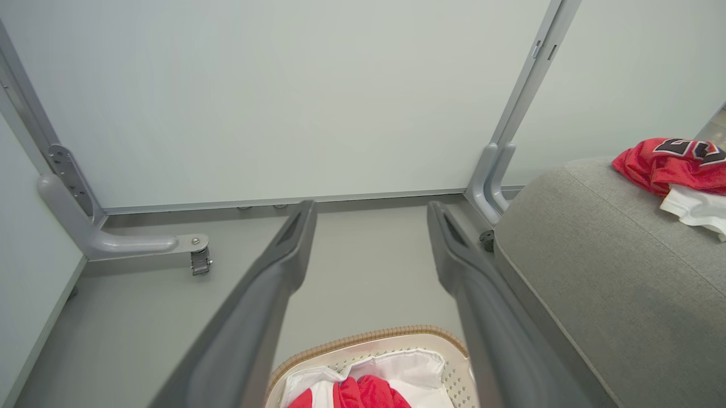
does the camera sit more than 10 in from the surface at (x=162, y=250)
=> yep
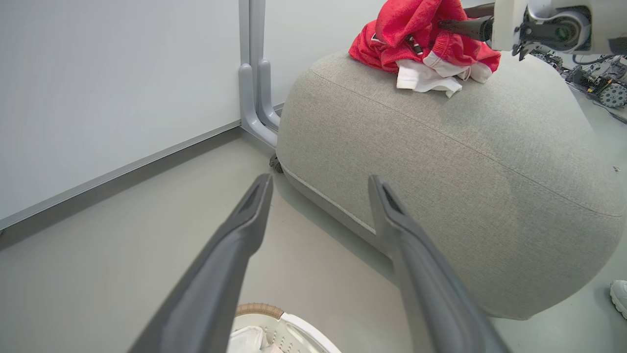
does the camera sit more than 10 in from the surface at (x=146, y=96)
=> yep
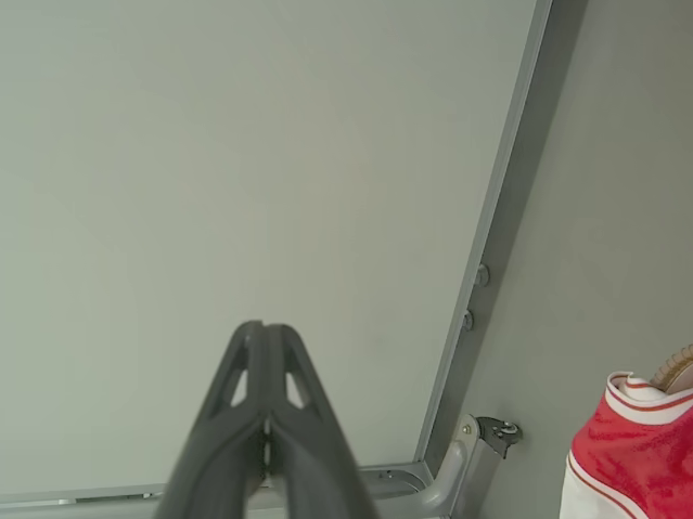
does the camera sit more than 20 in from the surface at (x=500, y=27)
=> yep
